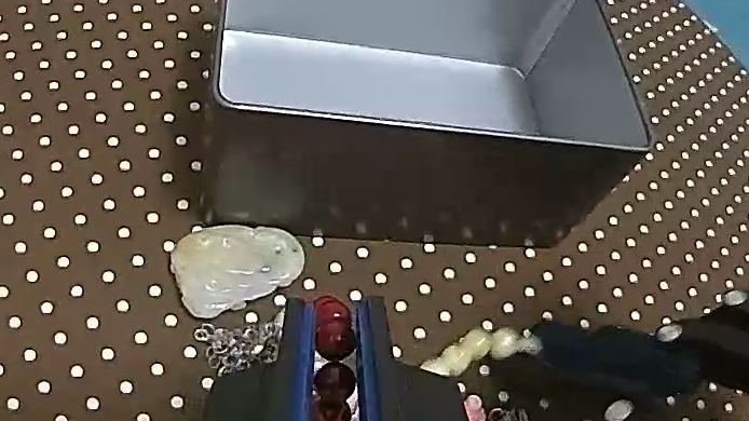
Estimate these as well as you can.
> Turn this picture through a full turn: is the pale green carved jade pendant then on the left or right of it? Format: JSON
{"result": "left"}
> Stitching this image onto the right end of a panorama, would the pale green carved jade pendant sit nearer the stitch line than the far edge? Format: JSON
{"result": "yes"}
